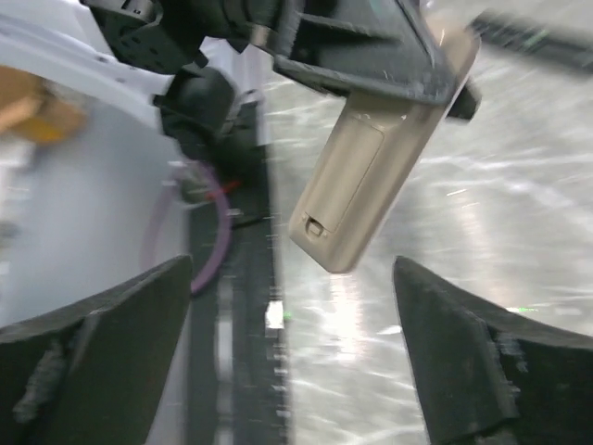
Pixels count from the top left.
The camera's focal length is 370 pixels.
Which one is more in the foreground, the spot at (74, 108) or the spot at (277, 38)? The nearer one is the spot at (277, 38).
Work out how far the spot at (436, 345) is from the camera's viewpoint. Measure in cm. It's about 10.1 cm away.
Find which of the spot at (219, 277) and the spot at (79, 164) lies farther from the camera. The spot at (79, 164), I'd say.
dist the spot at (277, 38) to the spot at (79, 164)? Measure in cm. approx 60.9 cm
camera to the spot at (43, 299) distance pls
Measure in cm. I'd estimate 53.2 cm.
